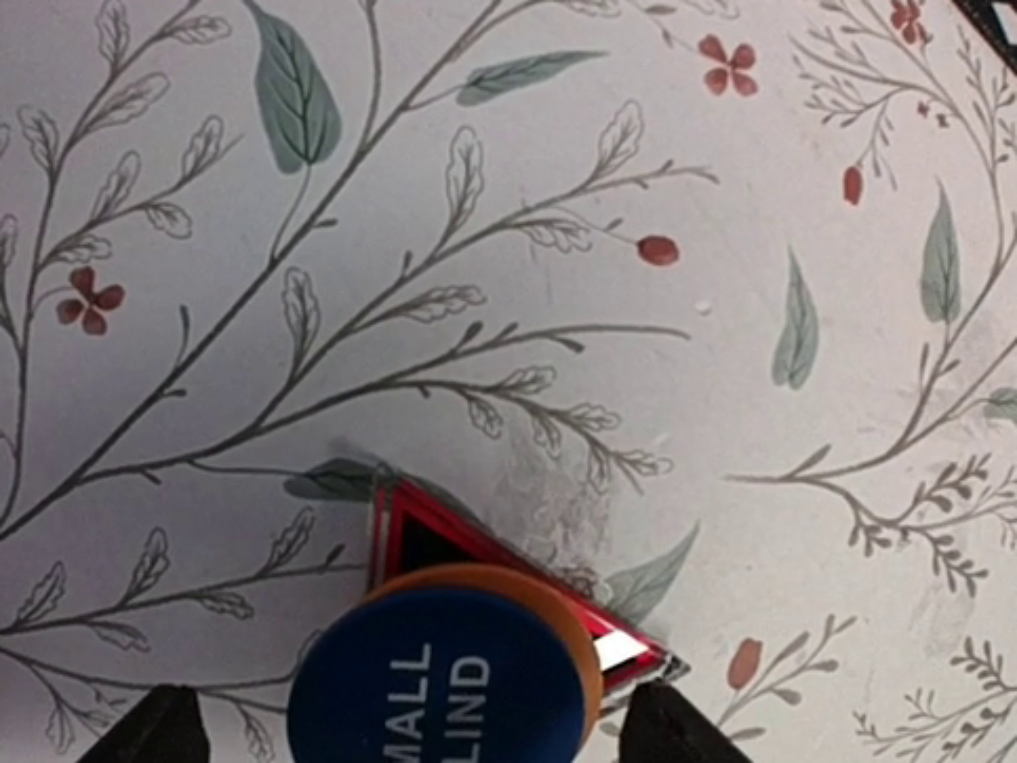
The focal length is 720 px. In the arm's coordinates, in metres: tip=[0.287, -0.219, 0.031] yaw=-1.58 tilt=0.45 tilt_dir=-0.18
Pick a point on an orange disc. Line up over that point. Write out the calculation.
Orange disc: pixel (571, 629)
Spot straight below the gripper: (409, 695)
Error right in the image ≈ 0.027 m
Error up in the image ≈ 0.008 m
Image right, in the arm's axes = (cos(yaw), sin(yaw)) = (cos(-1.58), sin(-1.58)) = (-0.009, -1.000)
Image up, in the arm's axes = (-sin(yaw), cos(yaw)) = (1.000, -0.009)
Move = error right · image right + error up · image up = 0.027 · (-0.009, -1.000) + 0.008 · (1.000, -0.009) = (0.008, -0.027) m
Goal = tip + move = (0.287, -0.219) + (0.008, -0.027) = (0.295, -0.246) m
Length of the move = √(0.008² + (-0.027)²) = 0.028 m
Lined up before the move (within 0.02 m)? 0.028 ≥ 0.02, so no
